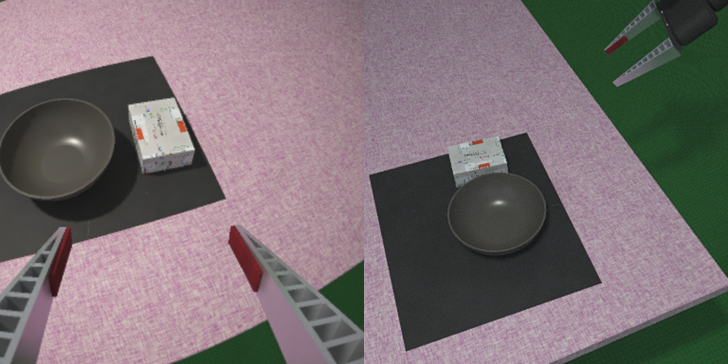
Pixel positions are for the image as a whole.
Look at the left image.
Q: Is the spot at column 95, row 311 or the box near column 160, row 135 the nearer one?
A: The spot at column 95, row 311.
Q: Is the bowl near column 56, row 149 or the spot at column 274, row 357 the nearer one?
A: The bowl near column 56, row 149.
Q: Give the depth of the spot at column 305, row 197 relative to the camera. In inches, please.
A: 18.0 inches.
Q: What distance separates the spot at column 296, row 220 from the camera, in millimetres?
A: 438 millimetres.
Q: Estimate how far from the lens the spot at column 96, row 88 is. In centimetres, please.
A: 51.9 centimetres.
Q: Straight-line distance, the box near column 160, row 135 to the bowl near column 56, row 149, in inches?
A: 6.4 inches.
